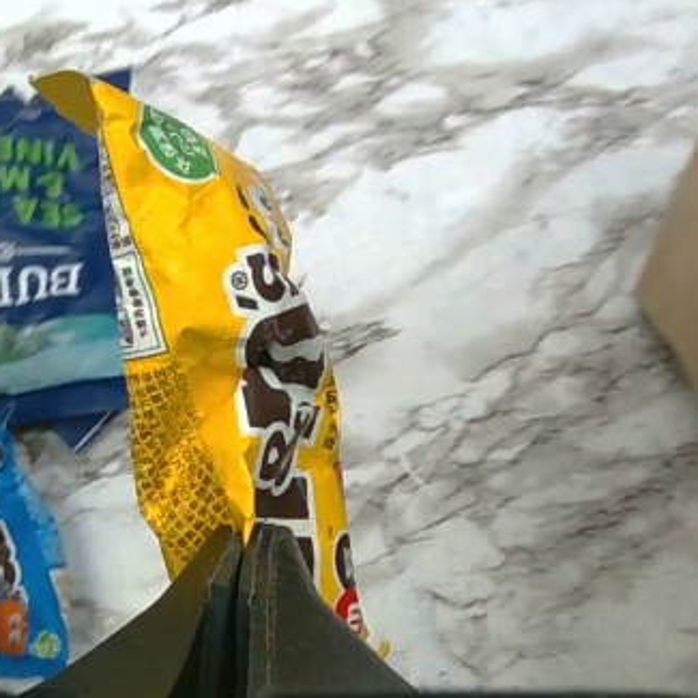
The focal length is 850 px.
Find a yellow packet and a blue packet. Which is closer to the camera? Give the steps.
Yellow packet: at (226, 361), depth ~ 14.0 cm
Blue packet: at (11, 518), depth ~ 36.4 cm
Comparison: 14.0 < 36.4
Closer to the camera: yellow packet
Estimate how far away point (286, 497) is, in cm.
15.1
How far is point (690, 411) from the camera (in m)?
0.410
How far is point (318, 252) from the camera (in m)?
0.449
